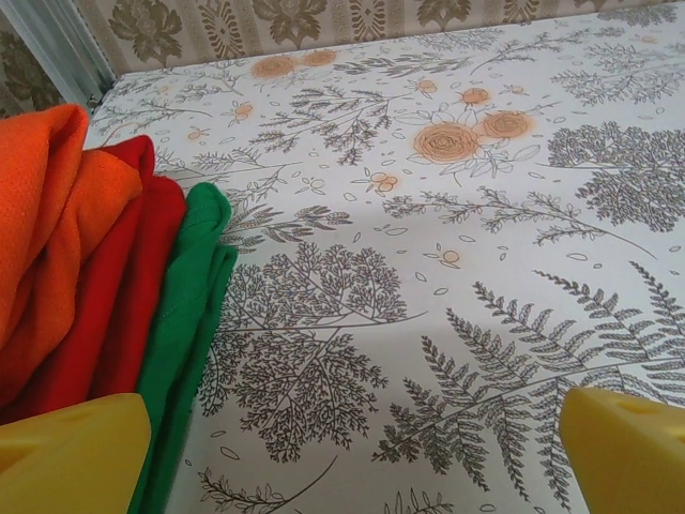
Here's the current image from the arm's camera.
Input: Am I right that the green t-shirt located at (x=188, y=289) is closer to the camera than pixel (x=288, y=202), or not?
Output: Yes.
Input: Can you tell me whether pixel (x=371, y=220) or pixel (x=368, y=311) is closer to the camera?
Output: Pixel (x=368, y=311).
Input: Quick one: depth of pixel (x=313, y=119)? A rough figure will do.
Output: 30 cm.
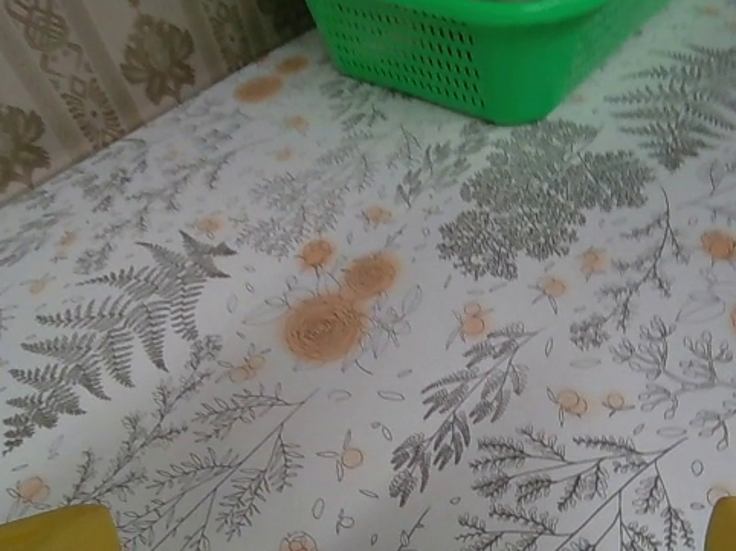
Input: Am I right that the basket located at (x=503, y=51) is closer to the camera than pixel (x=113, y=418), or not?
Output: No.
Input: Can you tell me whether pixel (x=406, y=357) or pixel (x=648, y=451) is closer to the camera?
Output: Pixel (x=648, y=451).
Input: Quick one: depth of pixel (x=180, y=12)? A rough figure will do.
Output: 51 cm.
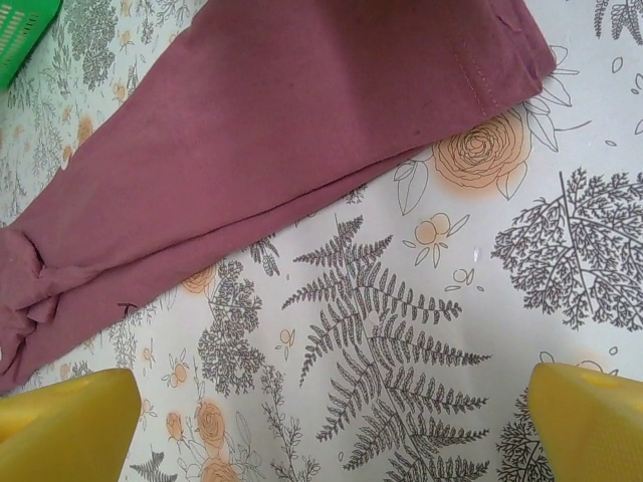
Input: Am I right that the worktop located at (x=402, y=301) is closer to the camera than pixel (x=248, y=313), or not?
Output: Yes.
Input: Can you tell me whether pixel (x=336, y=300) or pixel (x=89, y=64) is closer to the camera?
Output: Pixel (x=336, y=300).
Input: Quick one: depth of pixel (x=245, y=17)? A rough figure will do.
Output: 24 cm.
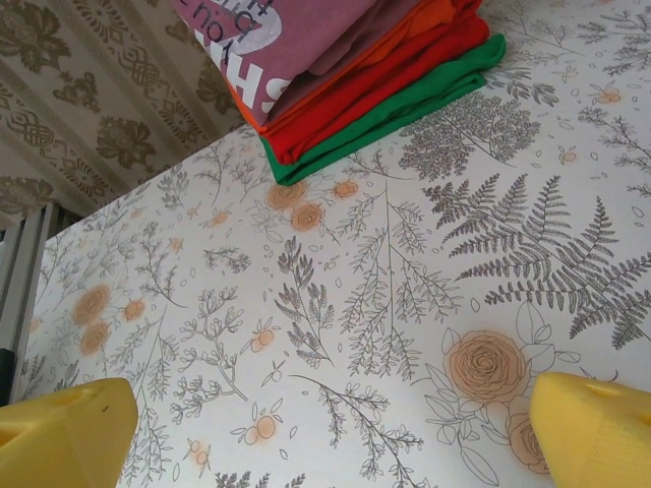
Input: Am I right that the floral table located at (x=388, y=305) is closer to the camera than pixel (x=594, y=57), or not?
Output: Yes.
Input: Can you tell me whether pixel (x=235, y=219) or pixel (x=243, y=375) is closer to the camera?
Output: Pixel (x=243, y=375).
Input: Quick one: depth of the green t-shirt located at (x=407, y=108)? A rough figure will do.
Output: 34 cm.
